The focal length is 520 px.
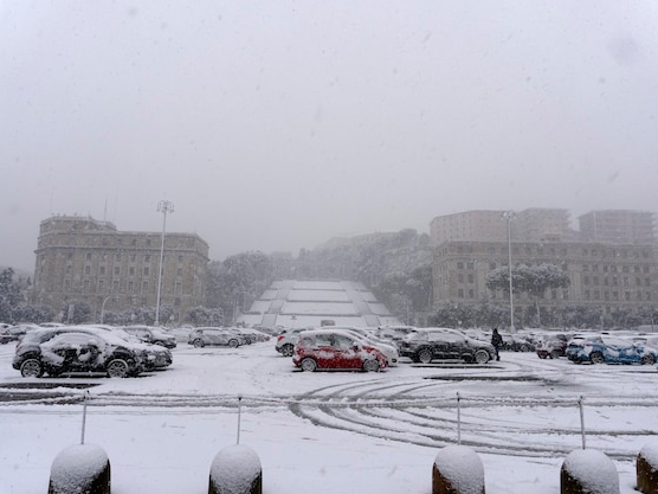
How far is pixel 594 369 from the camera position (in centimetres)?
2119

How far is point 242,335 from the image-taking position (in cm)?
4376

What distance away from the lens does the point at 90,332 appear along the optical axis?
16774 millimetres

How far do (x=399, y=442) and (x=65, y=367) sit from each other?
12.3 metres

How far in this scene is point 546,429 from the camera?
31.5 feet

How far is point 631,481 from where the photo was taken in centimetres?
647

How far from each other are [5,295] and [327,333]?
246 ft

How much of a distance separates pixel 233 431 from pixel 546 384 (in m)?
11.2

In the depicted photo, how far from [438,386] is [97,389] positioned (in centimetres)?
964

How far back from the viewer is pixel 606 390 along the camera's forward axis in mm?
14748

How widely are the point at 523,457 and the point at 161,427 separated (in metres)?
6.19

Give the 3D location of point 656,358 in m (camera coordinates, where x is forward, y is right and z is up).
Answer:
(23.51, 15.13, -5.15)

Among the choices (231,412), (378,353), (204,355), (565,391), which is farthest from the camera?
(204,355)

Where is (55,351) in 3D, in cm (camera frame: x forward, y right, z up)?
(1629, -855, -326)

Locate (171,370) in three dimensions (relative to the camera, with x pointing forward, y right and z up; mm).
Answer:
(19708, -5991, -4677)

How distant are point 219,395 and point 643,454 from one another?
31.9 ft

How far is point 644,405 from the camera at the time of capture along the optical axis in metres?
10.8

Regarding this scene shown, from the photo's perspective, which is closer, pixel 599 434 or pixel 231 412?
pixel 599 434

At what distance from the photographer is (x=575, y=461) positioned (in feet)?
18.6

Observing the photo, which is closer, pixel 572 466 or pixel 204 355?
pixel 572 466

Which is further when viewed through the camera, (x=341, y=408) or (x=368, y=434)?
(x=341, y=408)

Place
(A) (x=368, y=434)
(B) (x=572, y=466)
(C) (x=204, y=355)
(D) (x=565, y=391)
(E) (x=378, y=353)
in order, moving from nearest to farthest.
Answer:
(B) (x=572, y=466) < (A) (x=368, y=434) < (D) (x=565, y=391) < (E) (x=378, y=353) < (C) (x=204, y=355)

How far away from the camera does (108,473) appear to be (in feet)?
19.2
